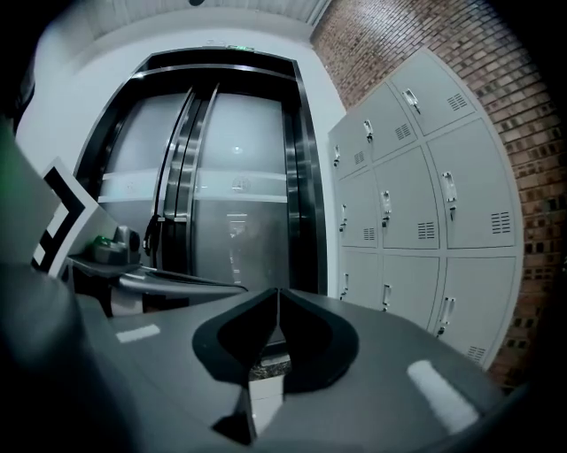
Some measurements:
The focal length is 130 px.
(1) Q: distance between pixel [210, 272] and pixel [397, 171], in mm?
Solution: roughly 1194 mm
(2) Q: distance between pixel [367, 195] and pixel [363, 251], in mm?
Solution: roughly 312 mm
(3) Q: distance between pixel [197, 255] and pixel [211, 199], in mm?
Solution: roughly 388 mm
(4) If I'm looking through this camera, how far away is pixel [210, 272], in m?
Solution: It's 0.797 m away.
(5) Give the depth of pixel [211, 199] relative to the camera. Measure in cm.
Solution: Close to 84.9 cm.
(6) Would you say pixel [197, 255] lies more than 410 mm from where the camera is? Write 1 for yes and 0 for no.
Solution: 1
